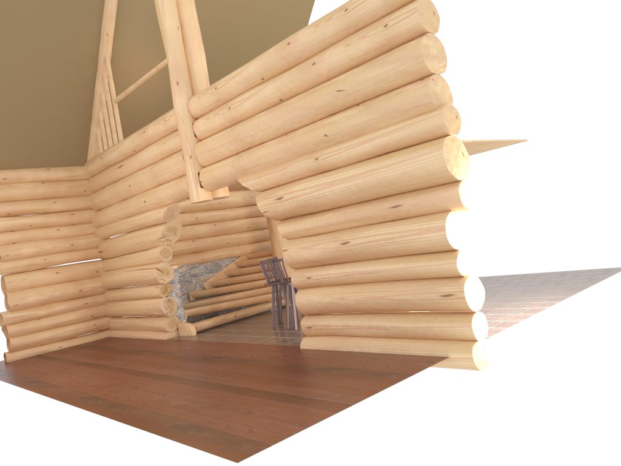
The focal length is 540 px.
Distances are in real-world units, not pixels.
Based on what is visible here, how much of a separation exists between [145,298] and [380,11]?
830 cm

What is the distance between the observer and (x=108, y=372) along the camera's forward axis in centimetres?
882

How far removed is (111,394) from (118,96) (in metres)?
7.36

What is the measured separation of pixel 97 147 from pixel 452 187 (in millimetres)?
10345

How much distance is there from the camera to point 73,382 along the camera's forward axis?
8.46 m

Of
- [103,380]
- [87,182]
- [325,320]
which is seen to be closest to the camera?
[325,320]

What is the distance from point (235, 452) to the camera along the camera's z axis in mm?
4342

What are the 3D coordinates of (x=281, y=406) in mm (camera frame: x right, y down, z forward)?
(-294, 1728, 5369)

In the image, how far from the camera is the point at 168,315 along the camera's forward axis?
11.4 meters

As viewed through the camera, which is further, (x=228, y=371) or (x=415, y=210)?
(x=228, y=371)

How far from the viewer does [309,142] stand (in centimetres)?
749

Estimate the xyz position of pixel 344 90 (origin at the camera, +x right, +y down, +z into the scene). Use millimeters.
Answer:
(431, -1829, 6889)

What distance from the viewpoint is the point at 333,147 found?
7.25m

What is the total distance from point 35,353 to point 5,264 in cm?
217

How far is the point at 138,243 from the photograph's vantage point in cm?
1200

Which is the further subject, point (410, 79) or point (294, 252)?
point (294, 252)

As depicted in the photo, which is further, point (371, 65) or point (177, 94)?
point (177, 94)

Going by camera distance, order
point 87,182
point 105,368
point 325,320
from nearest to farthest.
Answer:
point 325,320
point 105,368
point 87,182

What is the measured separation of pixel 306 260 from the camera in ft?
25.6

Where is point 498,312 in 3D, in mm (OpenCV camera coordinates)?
(2838, 1202, 8106)

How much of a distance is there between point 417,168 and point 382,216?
35.4 inches

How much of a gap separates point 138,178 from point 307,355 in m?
6.11

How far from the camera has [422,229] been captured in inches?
246
